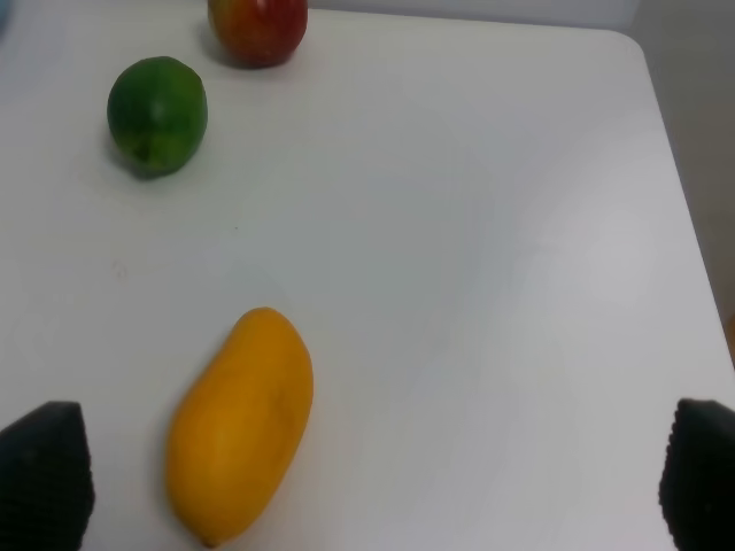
(1) What's the depth to the point at [6, 445]?
Solution: 9.8 cm.
(2) How far is the point at [178, 335] located from the point at [310, 235]?
Solution: 10.7 cm.
(3) If you measured from the camera, would the point at [704, 383] or the point at [97, 171] be closer?
Solution: The point at [704, 383].
